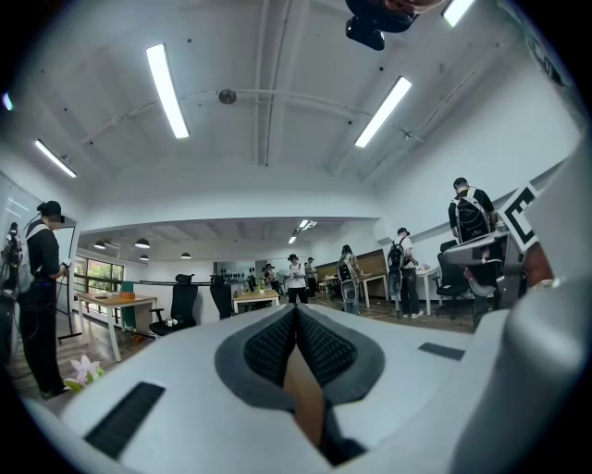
<question>Estimate depth: the surface at <209, 140>. In feet, please. Use a full sentence.</question>
<answer>From the lens, the surface at <209, 140> is about 7.0 ft away.</answer>
<question>From the camera's point of view, which is nearer: the surface at <344, 126> or the surface at <371, 258>? Use a full sentence.</question>
<answer>Of the surface at <344, 126> and the surface at <371, 258>, nearest the camera position is the surface at <344, 126>.</answer>
<question>what is distance of the surface at <396, 147> to the camera
In feet, please. Use a full sentence.</question>
<answer>In camera coordinates, the surface at <396, 147> has a depth of 7.3 ft.</answer>
<question>Find the real distance, not the image one, between the surface at <358, 212> and the surface at <363, 212>. In feet, please. Use a full sentence.</question>
<answer>Between the surface at <358, 212> and the surface at <363, 212>, the distance is 0.5 ft.</answer>
<question>Distance of the surface at <371, 258> relative to the surface at <266, 167> (feet)? Use a full sentence.</question>
<answer>Taking depth into account, the surface at <266, 167> and the surface at <371, 258> are 12.3 ft apart.</answer>
